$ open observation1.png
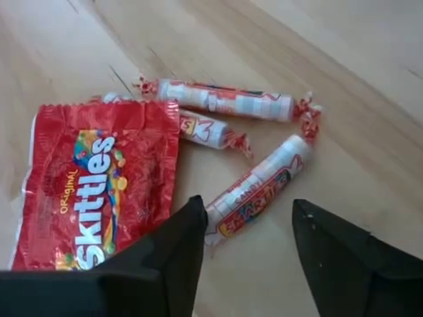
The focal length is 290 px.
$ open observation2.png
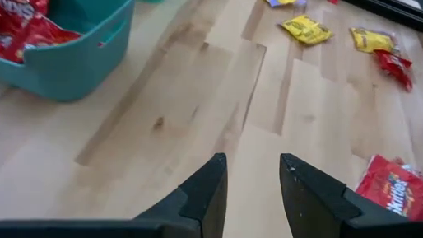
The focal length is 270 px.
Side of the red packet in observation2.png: right.
